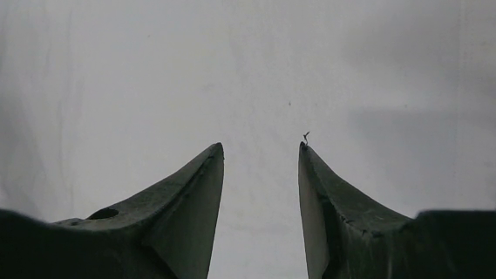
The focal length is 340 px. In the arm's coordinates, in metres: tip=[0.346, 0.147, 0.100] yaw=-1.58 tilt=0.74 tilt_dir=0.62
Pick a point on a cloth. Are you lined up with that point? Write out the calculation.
Cloth: pixel (161, 30)
Spot straight below the gripper: (330, 103)
Offset right in the image: about -0.141 m
Offset up in the image: about 0.043 m
Image right, in the arm's axes = (cos(yaw), sin(yaw)) = (cos(-1.58), sin(-1.58)) = (-0.009, -1.000)
Image up, in the arm's axes = (-sin(yaw), cos(yaw)) = (1.000, -0.009)
Move = offset right * image right + offset up * image up = -0.141 * (-0.009, -1.000) + 0.043 * (1.000, -0.009) = (0.044, 0.141) m
Goal = tip + move = (0.346, 0.147) + (0.044, 0.141) = (0.390, 0.288) m
Distance to move = sqrt(0.044^2 + 0.141^2) = 0.148 m
Lined up (within 0.02 m)? 0.148 >= 0.02, so no
